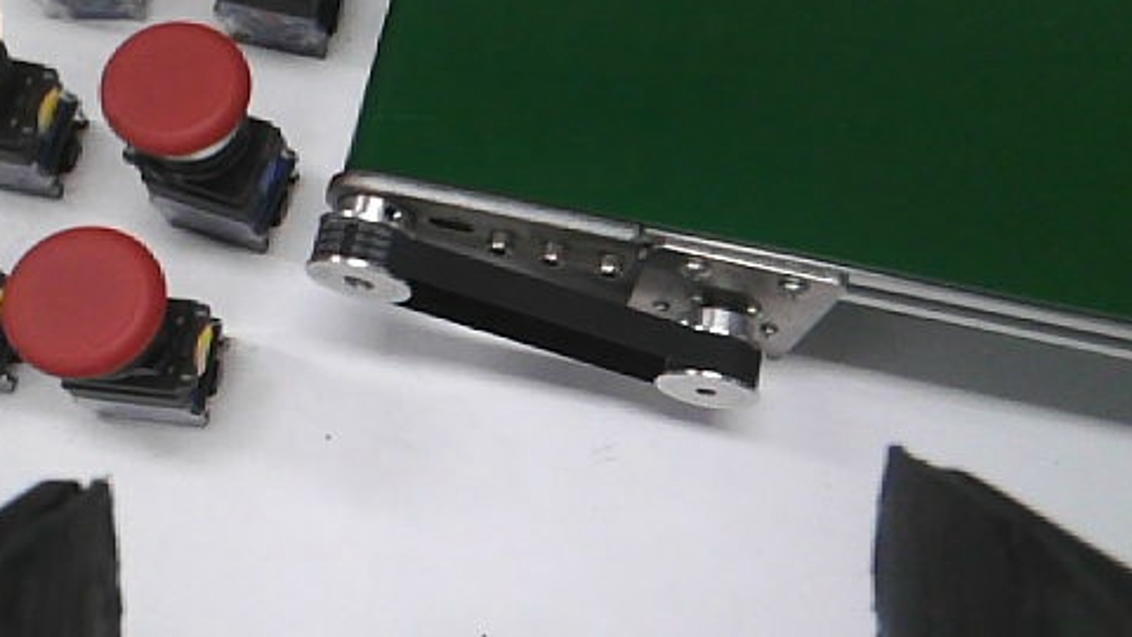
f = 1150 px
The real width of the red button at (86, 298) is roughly 3.8 cm.
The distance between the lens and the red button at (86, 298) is 27.6 cm.
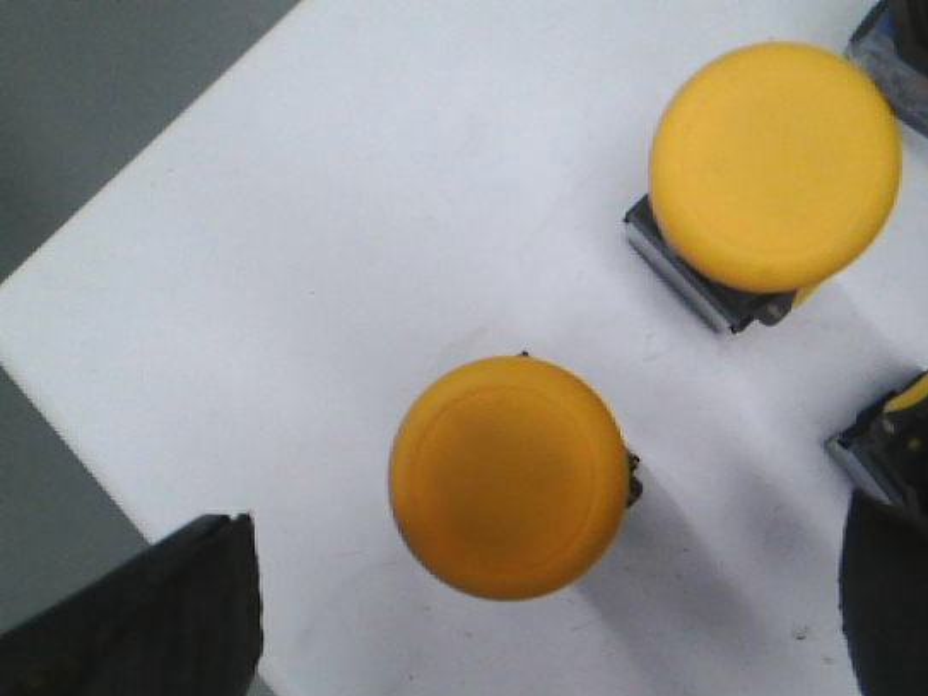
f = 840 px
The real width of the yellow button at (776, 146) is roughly 3.7 cm.
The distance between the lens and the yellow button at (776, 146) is 12.8 cm.
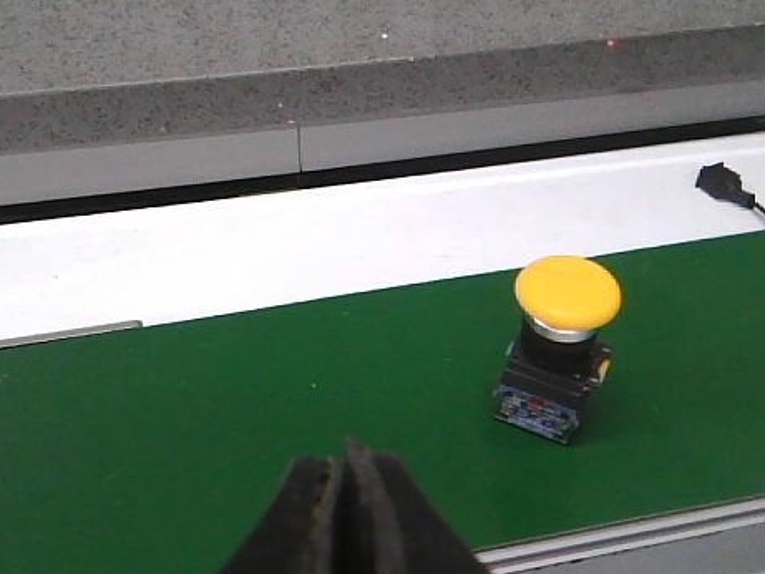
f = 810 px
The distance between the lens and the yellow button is 30.3 cm.
